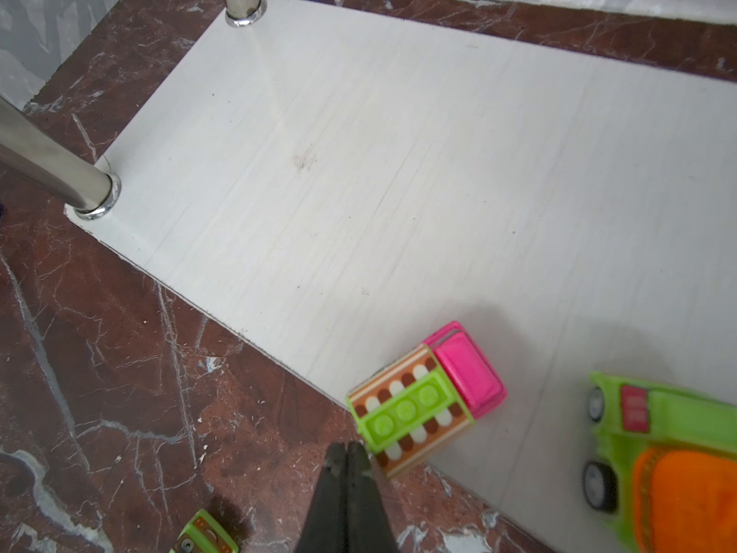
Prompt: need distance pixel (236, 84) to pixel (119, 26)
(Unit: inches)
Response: 12.4in

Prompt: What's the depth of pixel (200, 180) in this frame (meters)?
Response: 0.170m

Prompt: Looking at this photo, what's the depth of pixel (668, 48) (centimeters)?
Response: 24.7cm

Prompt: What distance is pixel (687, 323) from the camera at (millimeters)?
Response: 123mm

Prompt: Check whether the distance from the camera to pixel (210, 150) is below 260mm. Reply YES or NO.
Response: YES

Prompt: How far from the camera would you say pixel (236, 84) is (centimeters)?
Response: 19.4cm

